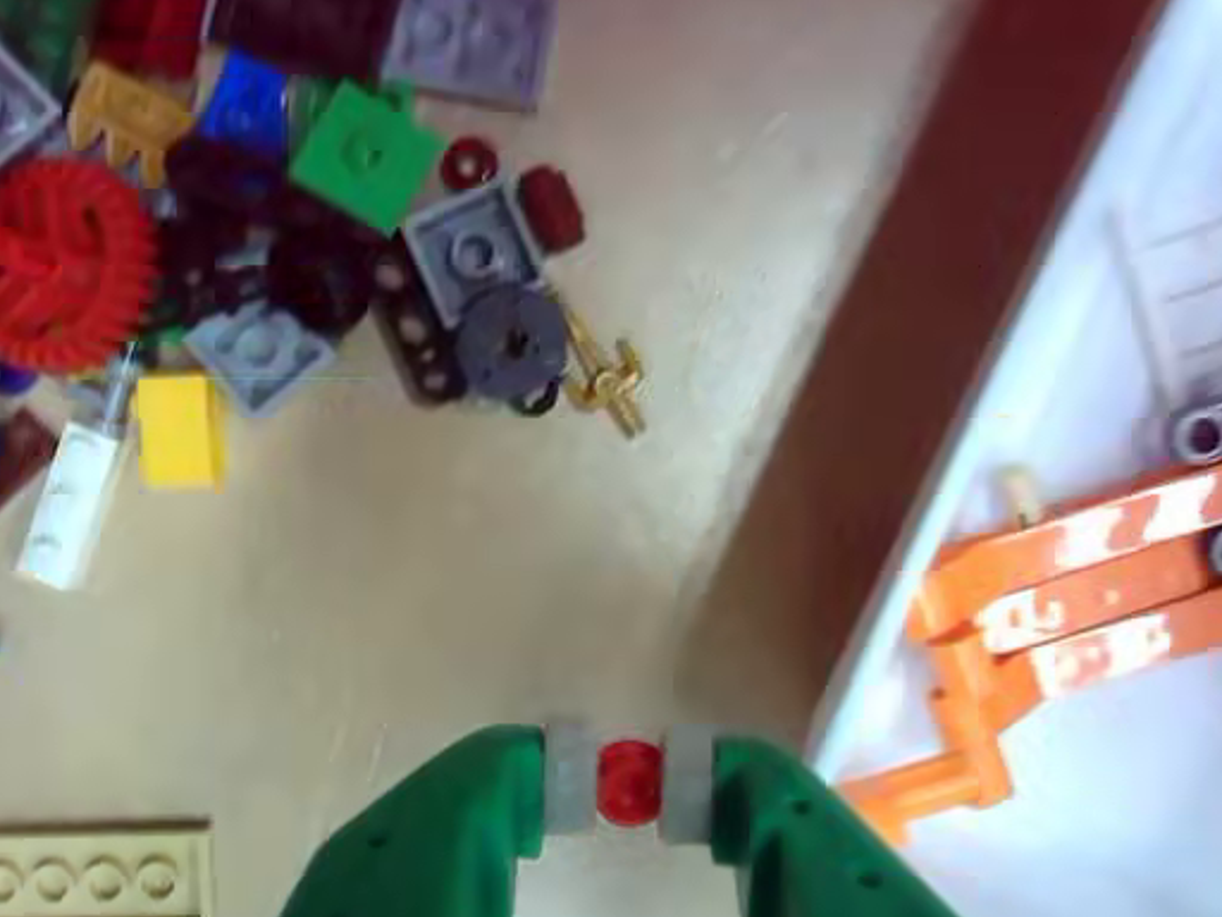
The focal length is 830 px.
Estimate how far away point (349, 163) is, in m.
0.13
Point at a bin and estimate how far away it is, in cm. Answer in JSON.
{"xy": [1094, 414], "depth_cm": 13.3}
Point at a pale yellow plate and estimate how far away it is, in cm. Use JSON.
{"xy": [51, 877], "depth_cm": 15.3}
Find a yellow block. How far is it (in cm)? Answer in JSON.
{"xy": [180, 428], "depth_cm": 13.6}
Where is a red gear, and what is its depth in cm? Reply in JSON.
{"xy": [48, 259], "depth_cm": 12.7}
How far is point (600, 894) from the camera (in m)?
0.15
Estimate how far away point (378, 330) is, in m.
0.14
